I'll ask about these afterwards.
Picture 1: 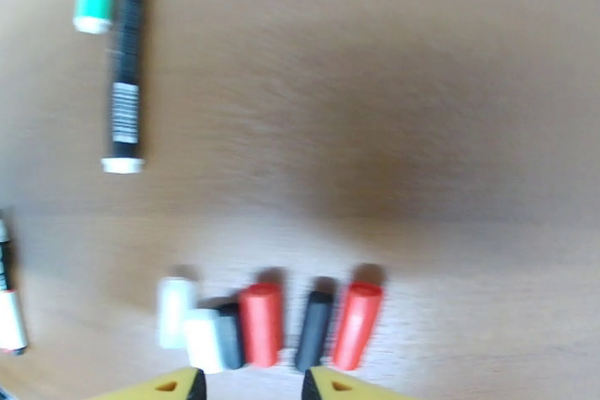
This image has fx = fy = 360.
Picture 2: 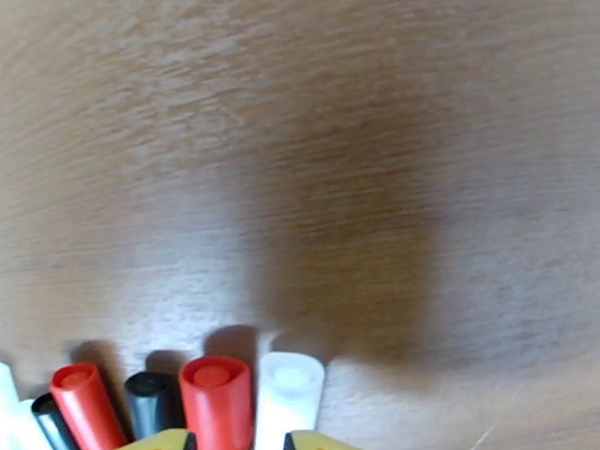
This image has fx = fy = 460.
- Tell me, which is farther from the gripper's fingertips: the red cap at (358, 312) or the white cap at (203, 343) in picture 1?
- The white cap
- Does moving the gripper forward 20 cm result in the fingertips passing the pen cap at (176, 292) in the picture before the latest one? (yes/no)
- Yes
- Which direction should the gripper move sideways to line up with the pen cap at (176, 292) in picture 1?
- Left
